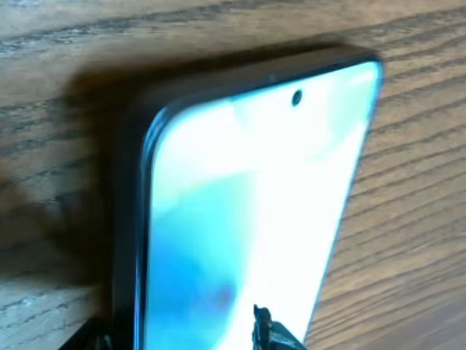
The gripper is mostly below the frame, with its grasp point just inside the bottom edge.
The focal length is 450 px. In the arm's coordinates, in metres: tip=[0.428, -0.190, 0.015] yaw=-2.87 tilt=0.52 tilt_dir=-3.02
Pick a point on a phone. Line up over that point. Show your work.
Phone: pixel (242, 139)
Going straight down, the gripper lands at: (165, 309)
Error right in the image ≈ 0.019 m
Error up in the image ≈ 0.037 m
Image right, in the arm's axes = (cos(yaw), sin(yaw)) = (cos(-2.87), sin(-2.87)) = (-0.963, -0.268)
Image up, in the arm's axes = (-sin(yaw), cos(yaw)) = (0.268, -0.963)
Move = error right × image right + error up × image up = 0.019 × (-0.963, -0.268) + 0.037 × (0.268, -0.963) = (-0.008, -0.041) m
Target = tip + move = (0.428, -0.190) + (-0.008, -0.041) = (0.420, -0.231) m
Length of the move = √((-0.008)² + (-0.041)²) = 0.042 m
Lined up to begin with (within 0.02 m)? 0.042 ≥ 0.02, so no
